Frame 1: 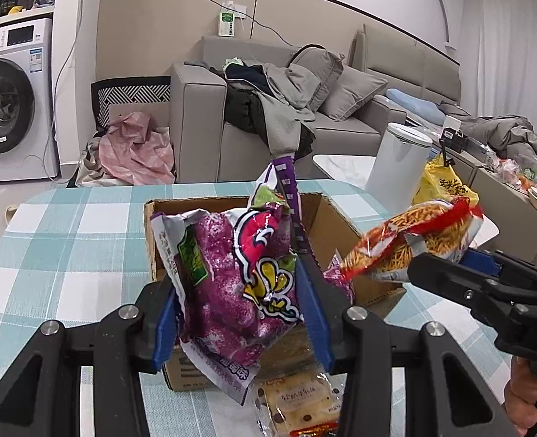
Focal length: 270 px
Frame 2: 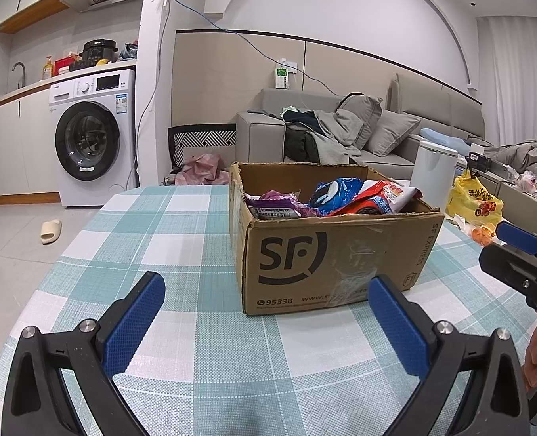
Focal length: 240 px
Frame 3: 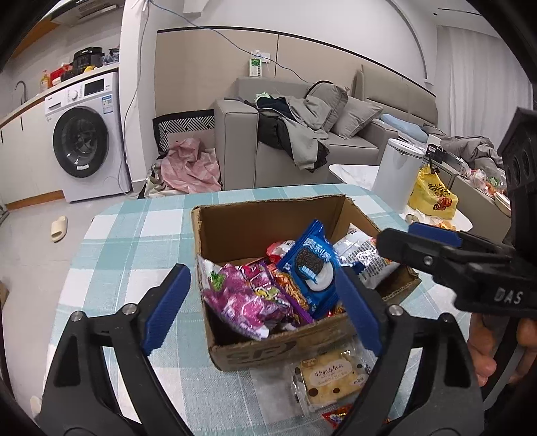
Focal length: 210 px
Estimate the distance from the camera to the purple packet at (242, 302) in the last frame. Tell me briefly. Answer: It's roughly 12.5 centimeters from the lens.
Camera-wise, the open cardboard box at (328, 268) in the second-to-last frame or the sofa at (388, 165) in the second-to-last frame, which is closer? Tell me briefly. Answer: I'd say the open cardboard box.
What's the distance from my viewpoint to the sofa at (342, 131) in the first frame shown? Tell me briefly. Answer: Its depth is about 140.8 centimeters.
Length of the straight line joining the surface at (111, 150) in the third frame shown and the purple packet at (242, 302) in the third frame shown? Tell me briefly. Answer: Somewhere around 137.5 centimeters.
